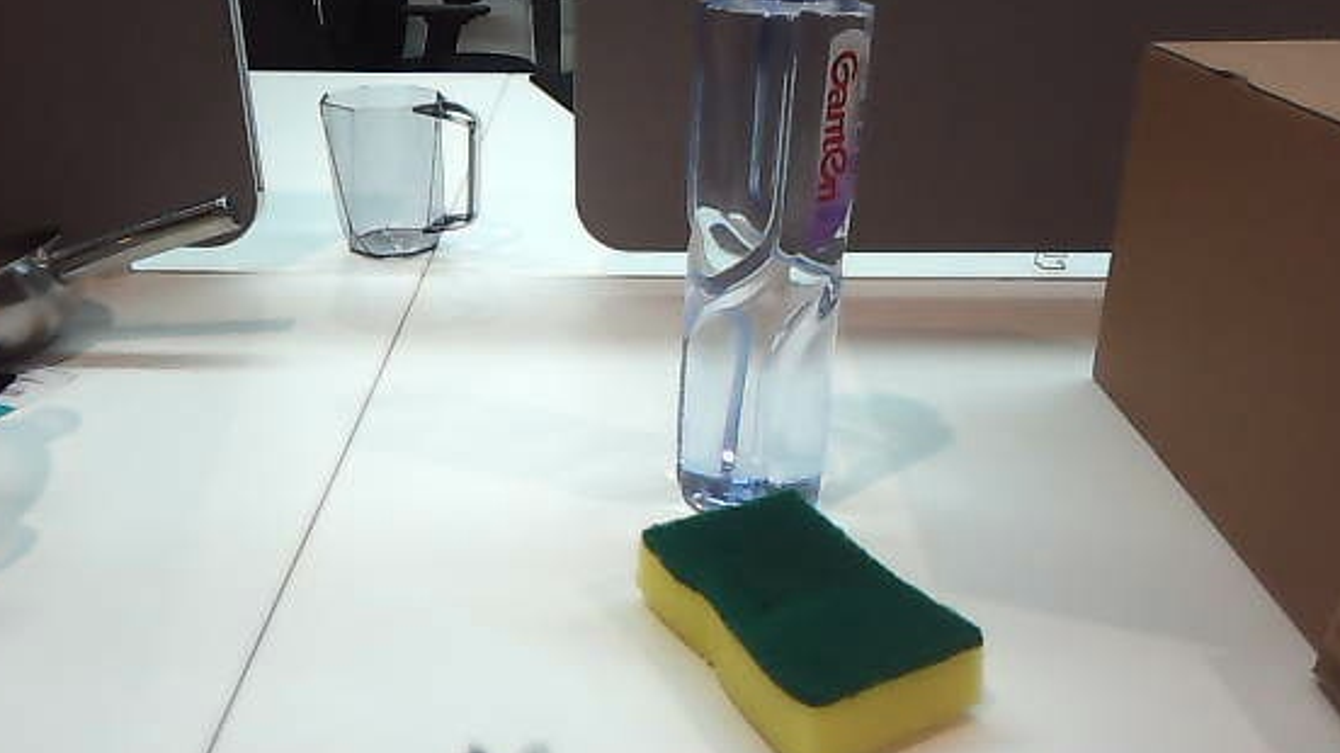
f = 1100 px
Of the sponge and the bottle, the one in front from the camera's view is the sponge.
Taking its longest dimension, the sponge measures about 10.2 centimetres.
